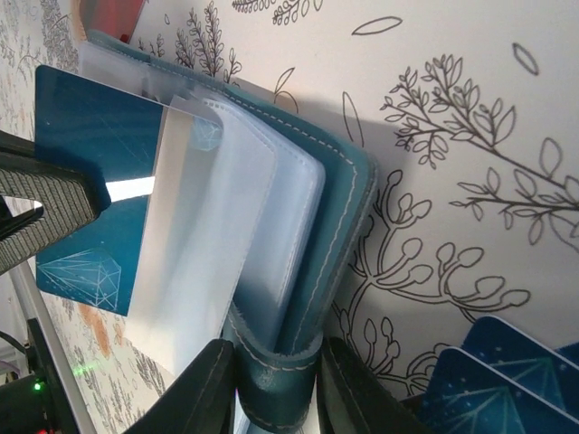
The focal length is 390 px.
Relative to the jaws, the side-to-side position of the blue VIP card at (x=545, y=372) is 4 cm to the right.
